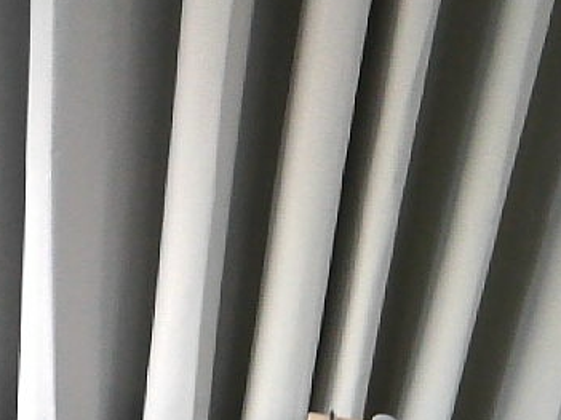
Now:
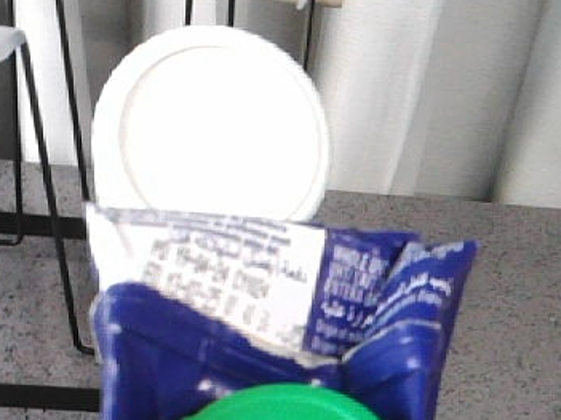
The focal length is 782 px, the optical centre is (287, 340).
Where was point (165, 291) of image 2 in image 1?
moved
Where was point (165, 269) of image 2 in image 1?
moved
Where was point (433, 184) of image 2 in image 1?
out of view
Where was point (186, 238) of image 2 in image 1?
moved
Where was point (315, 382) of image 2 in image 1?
moved
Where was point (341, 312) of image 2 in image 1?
moved
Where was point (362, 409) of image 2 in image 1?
moved
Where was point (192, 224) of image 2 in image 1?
moved
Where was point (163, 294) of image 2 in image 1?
moved
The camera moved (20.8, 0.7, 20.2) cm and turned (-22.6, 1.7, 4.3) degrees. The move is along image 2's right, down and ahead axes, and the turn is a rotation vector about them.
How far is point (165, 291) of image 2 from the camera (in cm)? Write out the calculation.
Same point in image 1: it moved, so can't triangulate
Estimated depth ≈ 9.5 cm
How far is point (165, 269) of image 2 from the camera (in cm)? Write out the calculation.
Same point in image 1: it moved, so can't triangulate
Estimated depth ≈ 9.6 cm
